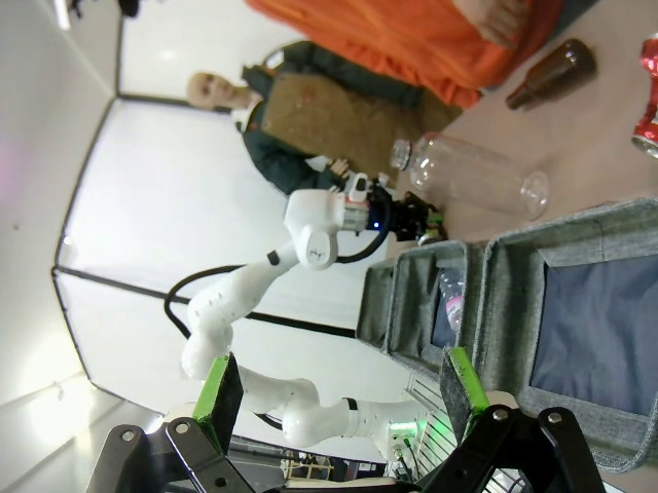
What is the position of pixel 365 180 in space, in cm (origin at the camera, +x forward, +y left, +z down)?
(83.0, -8.1, -16.5)

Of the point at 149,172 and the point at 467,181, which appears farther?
the point at 149,172

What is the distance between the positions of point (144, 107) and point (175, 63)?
0.259 metres

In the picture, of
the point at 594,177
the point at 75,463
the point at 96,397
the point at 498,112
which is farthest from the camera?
the point at 96,397

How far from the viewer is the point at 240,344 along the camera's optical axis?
148.1 cm

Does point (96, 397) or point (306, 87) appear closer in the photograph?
point (306, 87)

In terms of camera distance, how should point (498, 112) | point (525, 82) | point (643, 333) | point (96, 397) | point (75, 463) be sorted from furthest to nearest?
point (96, 397)
point (75, 463)
point (498, 112)
point (525, 82)
point (643, 333)

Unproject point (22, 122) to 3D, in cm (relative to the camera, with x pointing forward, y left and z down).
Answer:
(127.4, 146.5, -62.6)

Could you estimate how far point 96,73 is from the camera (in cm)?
163.4

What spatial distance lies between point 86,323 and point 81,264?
303 mm

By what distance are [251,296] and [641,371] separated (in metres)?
0.672

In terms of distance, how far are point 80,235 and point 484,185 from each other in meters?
1.589

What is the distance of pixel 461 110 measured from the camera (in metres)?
1.401

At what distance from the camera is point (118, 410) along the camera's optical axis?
232.0 centimetres

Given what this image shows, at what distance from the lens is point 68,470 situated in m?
1.543

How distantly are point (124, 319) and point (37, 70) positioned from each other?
4.347 feet

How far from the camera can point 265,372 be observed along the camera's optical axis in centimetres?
151.2

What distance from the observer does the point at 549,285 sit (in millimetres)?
424

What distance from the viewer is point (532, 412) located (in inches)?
15.53

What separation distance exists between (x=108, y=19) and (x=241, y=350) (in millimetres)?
1758

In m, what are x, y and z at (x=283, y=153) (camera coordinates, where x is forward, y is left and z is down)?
(1.408, 0.178, -0.387)

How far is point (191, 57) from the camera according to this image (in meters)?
1.501

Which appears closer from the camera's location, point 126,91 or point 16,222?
point 16,222
